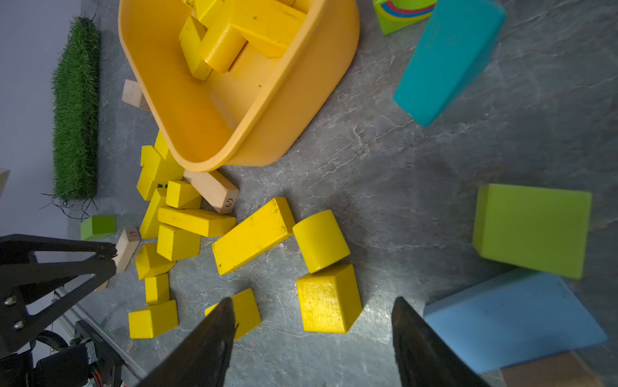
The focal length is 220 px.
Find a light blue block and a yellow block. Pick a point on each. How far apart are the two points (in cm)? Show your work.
Light blue block: pixel (518, 319), depth: about 9.7 cm
Yellow block: pixel (329, 299), depth: about 12.8 cm
Offset in the image plane: about 8.2 cm
Depth offset = 12.8 - 9.7 = 3.1 cm
Straight-line distance = sqrt(offset in the image plane^2 + depth offset^2) = sqrt(8.2^2 + 3.1^2) = 8.8 cm
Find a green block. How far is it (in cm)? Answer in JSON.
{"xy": [531, 222], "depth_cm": 8.6}
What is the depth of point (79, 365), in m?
0.350
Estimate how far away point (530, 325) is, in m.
0.095
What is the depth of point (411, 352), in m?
0.082
